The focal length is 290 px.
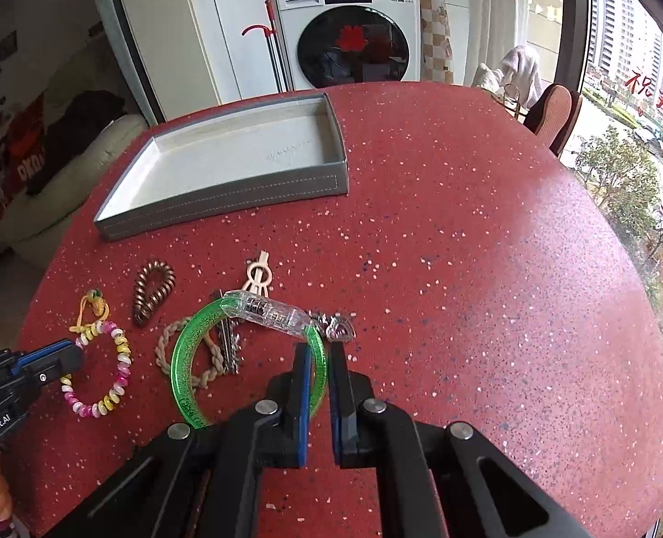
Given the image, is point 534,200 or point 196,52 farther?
point 196,52

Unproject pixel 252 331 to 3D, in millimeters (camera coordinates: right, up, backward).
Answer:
(-54, -44, -188)

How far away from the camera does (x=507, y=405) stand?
14.0 cm

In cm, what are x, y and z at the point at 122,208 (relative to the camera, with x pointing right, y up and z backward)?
(-27.3, 8.4, -29.4)

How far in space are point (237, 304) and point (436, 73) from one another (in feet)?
4.898

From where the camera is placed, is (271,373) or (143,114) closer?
(271,373)

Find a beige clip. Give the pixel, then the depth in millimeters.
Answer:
(258, 275), 205 millimeters

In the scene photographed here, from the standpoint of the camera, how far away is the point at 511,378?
15.0cm

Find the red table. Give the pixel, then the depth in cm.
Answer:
(463,242), 21.9 cm

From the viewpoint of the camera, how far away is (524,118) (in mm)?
681

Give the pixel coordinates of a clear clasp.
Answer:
(269, 312)

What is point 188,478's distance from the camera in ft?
0.154

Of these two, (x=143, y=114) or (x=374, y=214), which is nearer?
(x=374, y=214)

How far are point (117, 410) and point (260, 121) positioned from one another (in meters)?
0.411

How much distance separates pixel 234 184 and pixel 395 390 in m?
0.212

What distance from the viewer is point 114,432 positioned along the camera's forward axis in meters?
0.142

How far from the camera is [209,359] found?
177mm

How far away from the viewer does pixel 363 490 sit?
12.2 cm

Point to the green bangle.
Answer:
(181, 367)

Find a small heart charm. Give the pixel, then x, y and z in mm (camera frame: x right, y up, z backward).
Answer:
[341,330], at (6, -39, -179)

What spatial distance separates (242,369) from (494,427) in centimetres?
16.7

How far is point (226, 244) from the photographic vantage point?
9.51 inches
